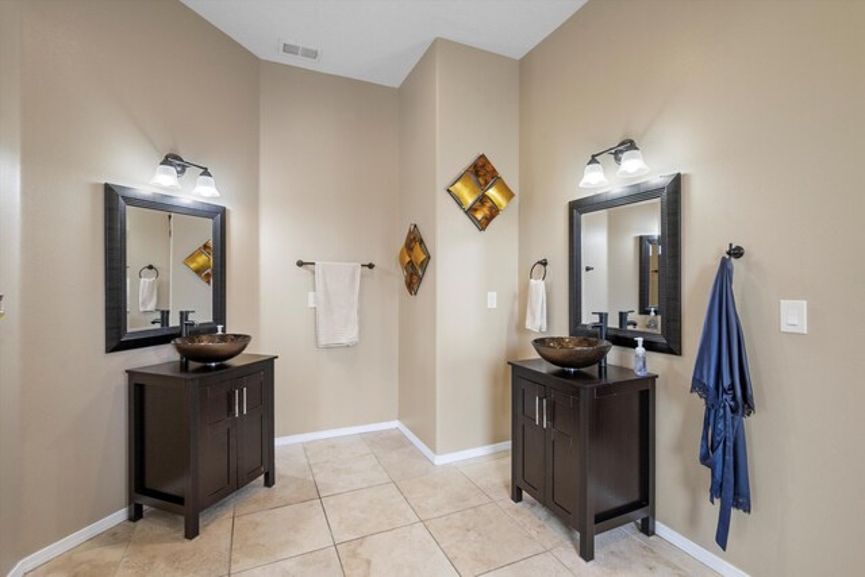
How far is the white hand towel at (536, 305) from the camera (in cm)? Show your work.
Opposite edges: (536, 279), (535, 332)
Actual span: about 38.0 cm
Span in the image = sqrt((536 - 535)^2 + (332 - 279)^2) = 53 px
Focal length: about 410 px
Depth = focal length * actual span / span in the image = 410 * 38.0 / 53 = 294.0 cm
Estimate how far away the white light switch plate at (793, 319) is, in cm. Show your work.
Opposite edges: (793, 299), (793, 334)
Actual span: about 13.4 cm
Span in the image = 334 - 299 = 35 px
Depth = focal length * actual span / span in the image = 410 * 13.4 / 35 = 157.0 cm
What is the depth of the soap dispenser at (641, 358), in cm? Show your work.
Opposite edges: (638, 337), (641, 375)
Actual span: about 20.2 cm
Span in the image = sqrt((641 - 638)^2 + (375 - 337)^2) = 38 px
Depth = focal length * actual span / span in the image = 410 * 20.2 / 38 = 217.9 cm
